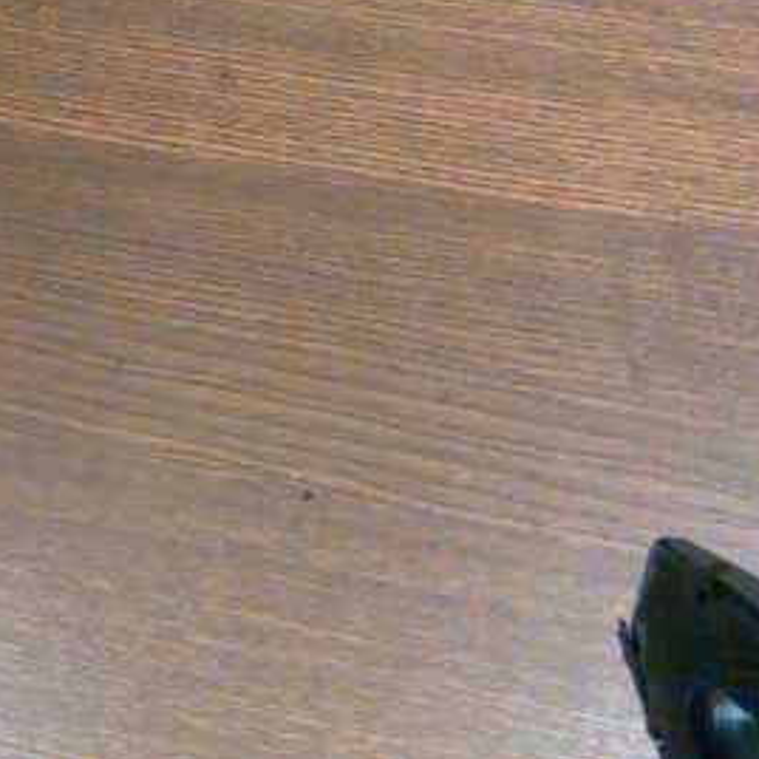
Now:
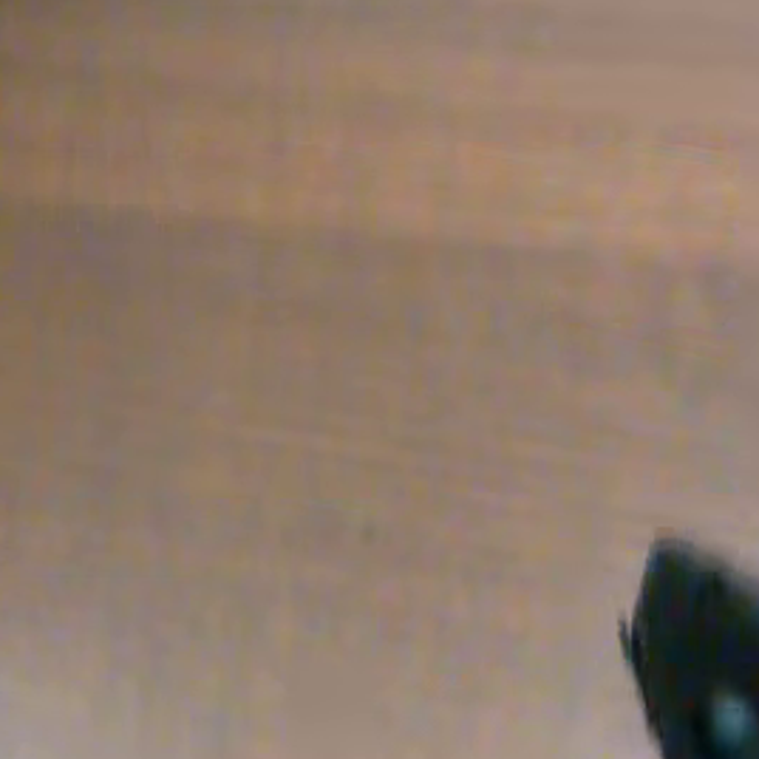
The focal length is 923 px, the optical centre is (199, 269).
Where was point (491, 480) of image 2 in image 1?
[434, 446]
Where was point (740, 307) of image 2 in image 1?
[704, 275]
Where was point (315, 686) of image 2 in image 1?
[247, 645]
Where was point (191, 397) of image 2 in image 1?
[125, 350]
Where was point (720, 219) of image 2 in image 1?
[693, 179]
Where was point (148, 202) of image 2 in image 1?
[81, 133]
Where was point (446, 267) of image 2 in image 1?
[400, 220]
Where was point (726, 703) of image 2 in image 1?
on the gripper
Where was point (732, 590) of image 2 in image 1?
on the gripper
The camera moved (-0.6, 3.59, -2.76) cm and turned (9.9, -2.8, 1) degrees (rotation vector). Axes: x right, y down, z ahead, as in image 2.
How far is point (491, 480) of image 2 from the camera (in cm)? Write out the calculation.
Match in image 1: (434, 446)
Lens distortion: small
Corrected for the turn = (434, 446) rotated by (-9.9, 2.8, -1) degrees = (501, 618)
Shift in y = 618 − 480 = 138 px
Pixels from centre = 618 − 269 = 349 px
Depth = (focal length × move down − pixels from centre × move ahead) ÷ shift = (923 × 3.59 − 349 × (-2.76)) ÷ 138 = (3313.57 − (-963.24)) ÷ 138 = 4276.81 ÷ 138 = 31.0 cm
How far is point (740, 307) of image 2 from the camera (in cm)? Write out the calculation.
Match in image 1: (704, 275)
Lens distortion: small
Corrected for the turn = (704, 275) rotated by (-9.9, 2.8, -1) degrees = (774, 429)
Shift in y = 429 − 307 = 122 px
Pixels from centre = 429 − 269 = 160 px
Depth = (focal length × move down − pixels from centre × move ahead) ÷ shift = (923 × 3.59 − 160 × (-2.76)) ÷ 122 = (3313.57 − (-441.6)) ÷ 122 = 3755.17 ÷ 122 = 30.8 cm
